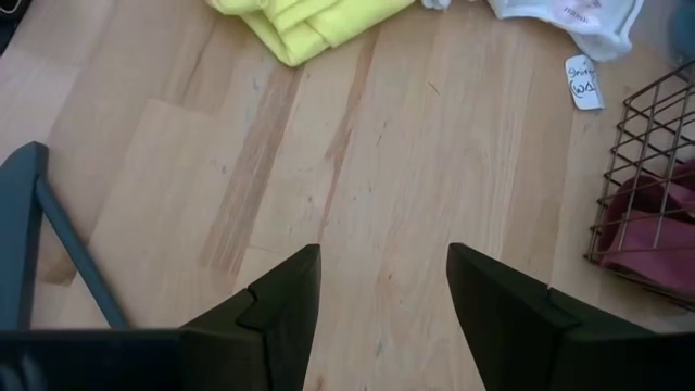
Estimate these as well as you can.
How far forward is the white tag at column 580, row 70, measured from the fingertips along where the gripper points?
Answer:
The white tag at column 580, row 70: 24.2 centimetres.
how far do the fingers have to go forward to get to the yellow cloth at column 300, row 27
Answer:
18.4 centimetres ahead.
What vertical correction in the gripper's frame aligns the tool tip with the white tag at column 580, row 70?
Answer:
You'd move 5.3 centimetres up.
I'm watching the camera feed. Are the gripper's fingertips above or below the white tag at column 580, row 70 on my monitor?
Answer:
In the shot, the gripper's fingertips are below the white tag at column 580, row 70.
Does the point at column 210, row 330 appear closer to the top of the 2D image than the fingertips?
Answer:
No.
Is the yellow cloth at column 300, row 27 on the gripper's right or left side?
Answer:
Left for the yellow cloth at column 300, row 27.
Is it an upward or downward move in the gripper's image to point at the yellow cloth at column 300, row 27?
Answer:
That's a move up.
